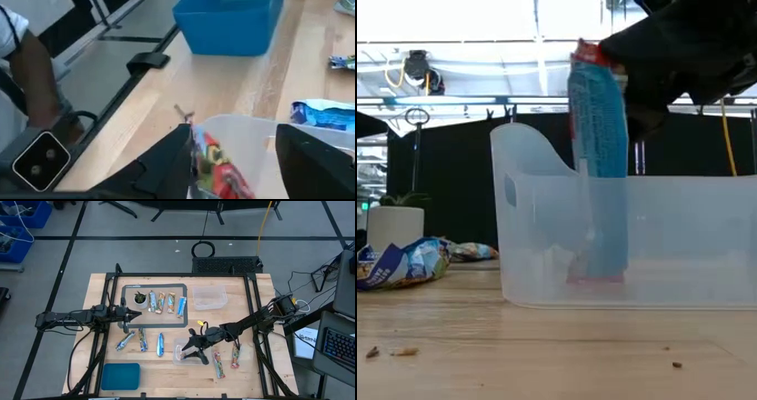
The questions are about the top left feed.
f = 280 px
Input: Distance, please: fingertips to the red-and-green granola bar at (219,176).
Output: 1.9 centimeters
